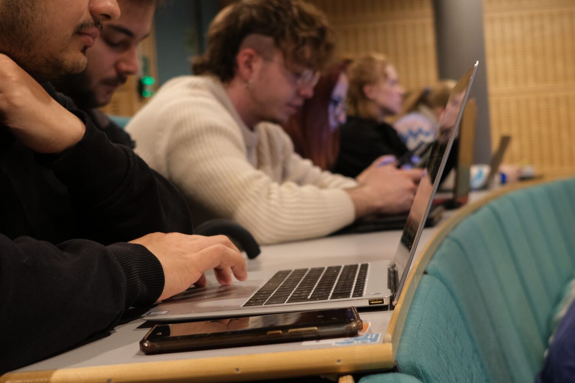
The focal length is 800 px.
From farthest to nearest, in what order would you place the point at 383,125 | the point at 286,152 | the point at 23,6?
1. the point at 383,125
2. the point at 286,152
3. the point at 23,6

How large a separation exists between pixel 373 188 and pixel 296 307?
123 centimetres

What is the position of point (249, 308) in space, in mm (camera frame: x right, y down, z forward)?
(-45, 138, 945)

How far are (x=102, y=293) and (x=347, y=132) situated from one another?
3.35 m

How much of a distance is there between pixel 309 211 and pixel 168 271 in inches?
37.4

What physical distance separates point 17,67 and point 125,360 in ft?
1.60

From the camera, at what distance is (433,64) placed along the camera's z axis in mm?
7652

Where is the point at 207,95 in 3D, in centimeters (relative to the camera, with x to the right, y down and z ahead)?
(-22, -26, 216)

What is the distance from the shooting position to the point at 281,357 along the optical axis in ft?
2.45

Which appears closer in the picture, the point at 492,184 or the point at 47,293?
the point at 47,293

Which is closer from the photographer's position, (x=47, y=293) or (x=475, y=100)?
(x=47, y=293)

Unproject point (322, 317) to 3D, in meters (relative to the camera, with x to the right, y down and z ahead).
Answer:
(0.04, 0.13, 0.83)

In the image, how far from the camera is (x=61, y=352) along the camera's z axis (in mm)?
842

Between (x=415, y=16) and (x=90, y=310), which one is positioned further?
(x=415, y=16)

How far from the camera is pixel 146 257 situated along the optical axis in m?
1.01

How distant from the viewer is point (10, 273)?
2.54ft

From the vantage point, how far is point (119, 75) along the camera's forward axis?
2.08 metres

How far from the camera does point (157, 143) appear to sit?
6.70 ft

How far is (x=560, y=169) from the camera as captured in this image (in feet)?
24.5

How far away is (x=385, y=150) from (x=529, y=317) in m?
2.09

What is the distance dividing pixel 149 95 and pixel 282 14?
2.68 m

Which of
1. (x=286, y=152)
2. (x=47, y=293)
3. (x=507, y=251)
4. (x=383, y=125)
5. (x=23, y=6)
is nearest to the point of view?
(x=47, y=293)

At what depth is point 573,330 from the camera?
1492mm
